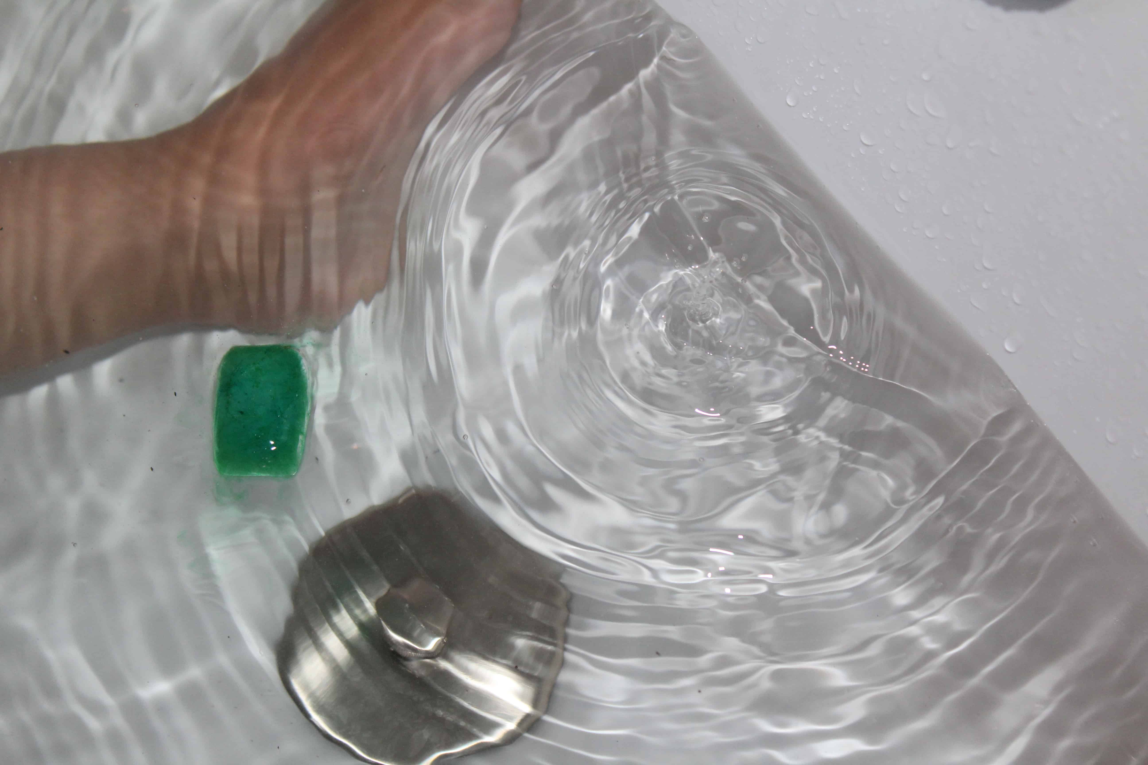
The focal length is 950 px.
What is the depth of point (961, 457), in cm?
29.2
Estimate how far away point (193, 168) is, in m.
0.278
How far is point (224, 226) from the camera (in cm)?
28.2
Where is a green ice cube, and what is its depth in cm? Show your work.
Position in the image: (261, 411)
Edge pixels: (255, 475), (266, 345)
Size in the image = √((266 - 255)² + (475 - 345)²) = 130 px
Real size ≈ 3.8 cm
Distance = focal length × real size / size in the image = 950 × 3.8 / 130 = 27.8 cm
